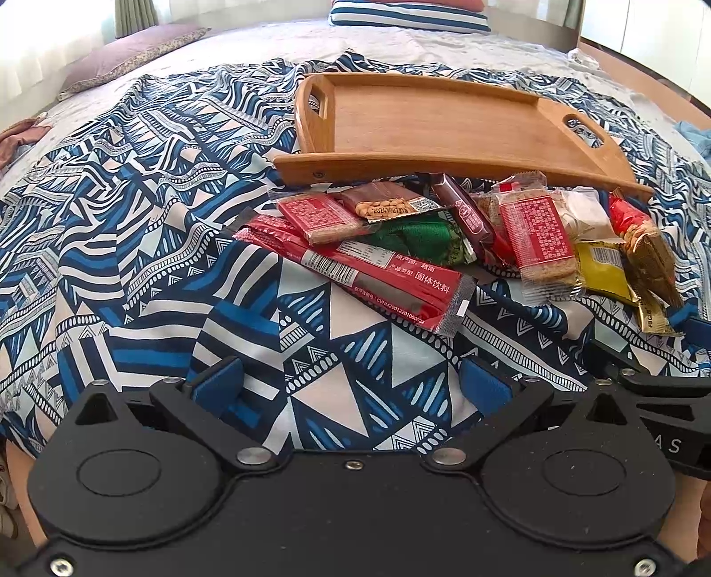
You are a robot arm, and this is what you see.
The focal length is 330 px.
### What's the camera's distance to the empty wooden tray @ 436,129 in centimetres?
That's 30.2 cm.

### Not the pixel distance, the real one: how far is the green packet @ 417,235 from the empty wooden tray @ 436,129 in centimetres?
My estimate is 18.6 cm.

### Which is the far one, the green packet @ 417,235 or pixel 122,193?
That would be pixel 122,193.

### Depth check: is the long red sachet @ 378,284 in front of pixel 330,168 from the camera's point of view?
Yes

